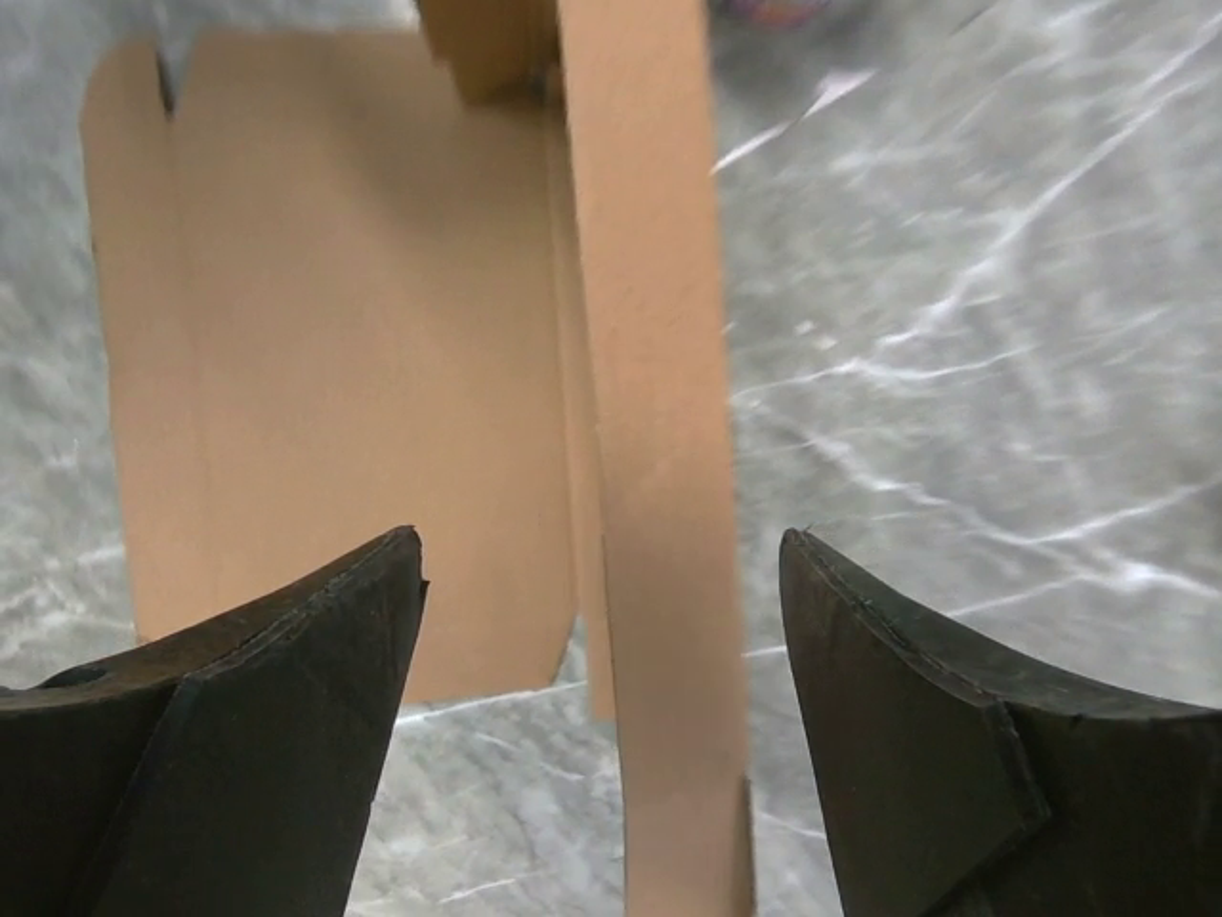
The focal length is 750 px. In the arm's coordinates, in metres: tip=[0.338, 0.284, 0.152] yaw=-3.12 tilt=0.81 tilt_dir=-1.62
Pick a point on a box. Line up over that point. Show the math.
Box: pixel (371, 329)
Where the gripper would land: (597, 541)
Offset right in the image ≈ -0.080 m
Offset up in the image ≈ 0.057 m
Image right, in the arm's axes = (cos(yaw), sin(yaw)) = (cos(-3.12), sin(-3.12)) = (-1.000, -0.022)
Image up, in the arm's axes = (-sin(yaw), cos(yaw)) = (0.022, -1.000)
Move = offset right × image right + offset up × image up = -0.080 × (-1.000, -0.022) + 0.057 × (0.022, -1.000) = (0.081, -0.055) m
New position = tip + move = (0.338, 0.284) + (0.081, -0.055) = (0.419, 0.229) m
Length of the move = √(0.081² + (-0.055)²) = 0.098 m
Already lined up (within 0.02 m)? 0.098 ≥ 0.02, so no
